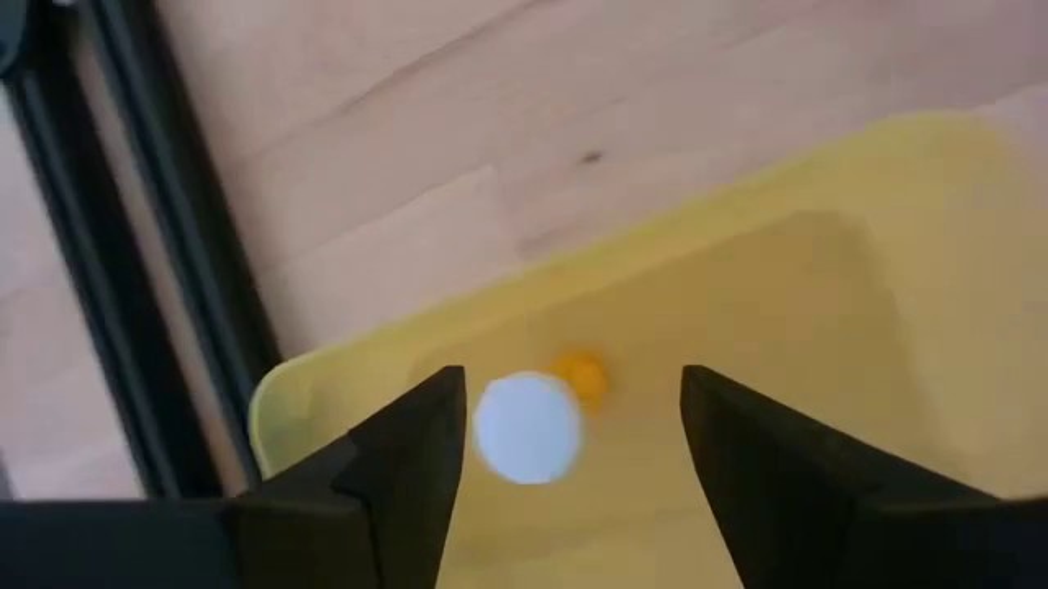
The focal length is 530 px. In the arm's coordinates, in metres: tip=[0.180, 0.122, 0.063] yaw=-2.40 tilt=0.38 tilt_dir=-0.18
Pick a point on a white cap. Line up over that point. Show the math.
White cap: pixel (526, 416)
Going straight down, the gripper lands at: (611, 343)
Offset right in the picture ≈ -0.014 m
Offset up in the picture ≈ -0.010 m
Picture right, in the arm's axes = (cos(yaw), sin(yaw)) = (cos(-2.40), sin(-2.40)) = (-0.737, -0.675)
Picture up, in the arm's axes = (-sin(yaw), cos(yaw)) = (0.675, -0.737)
Move = offset right · picture right + offset up · picture up = -0.014 · (-0.737, -0.675) + (-0.010) · (0.675, -0.737) = (0.004, 0.017) m
New position = tip + move = (0.180, 0.122) + (0.004, 0.017) = (0.184, 0.139) m
Distance to move = √(0.004² + 0.017²) = 0.017 m
Already lined up (within 0.02 m)? 0.017 < 0.02, so yes
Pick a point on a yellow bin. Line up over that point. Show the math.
Yellow bin: pixel (842, 280)
Going straight down, the gripper lands at: (611, 343)
Offset right in the picture ≈ 0.071 m
Offset up in the picture ≈ 0.022 m
Picture right, in the arm's axes = (cos(yaw), sin(yaw)) = (cos(-2.40), sin(-2.40)) = (-0.737, -0.675)
Picture up, in the arm's axes = (-sin(yaw), cos(yaw)) = (0.675, -0.737)
Move = offset right · picture right + offset up · picture up = 0.071 · (-0.737, -0.675) + 0.022 · (0.675, -0.737) = (-0.037, -0.064) m
New position = tip + move = (0.180, 0.122) + (-0.037, -0.064) = (0.143, 0.058) m
Distance to move = √((-0.037)² + (-0.064)²) = 0.074 m
Already lined up (within 0.02 m)? 0.074 ≥ 0.02, so no
